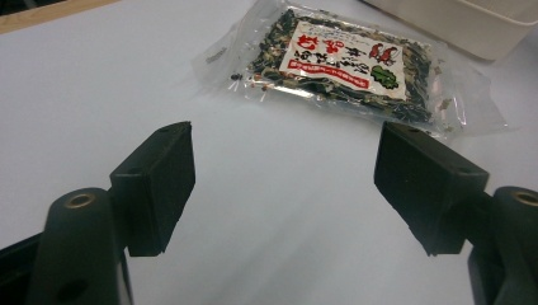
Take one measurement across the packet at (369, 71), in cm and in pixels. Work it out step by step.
True span ≈ 24.1 cm
Opposite edges: (221, 40), (454, 89)
Span in pixels = √((454 - 221)² + (89 - 40)²) = 238 px
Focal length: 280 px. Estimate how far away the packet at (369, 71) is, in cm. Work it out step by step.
Depth = focal length · true span / span in pixels = 280 · 24.1 / 238 = 28.4 cm
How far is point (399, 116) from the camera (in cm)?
23.4
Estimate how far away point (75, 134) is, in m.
0.210
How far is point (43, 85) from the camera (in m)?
0.237
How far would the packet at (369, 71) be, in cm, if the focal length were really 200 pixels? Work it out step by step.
Depth = focal length · true span / span in pixels = 200 · 24.1 / 238 = 20.3 cm
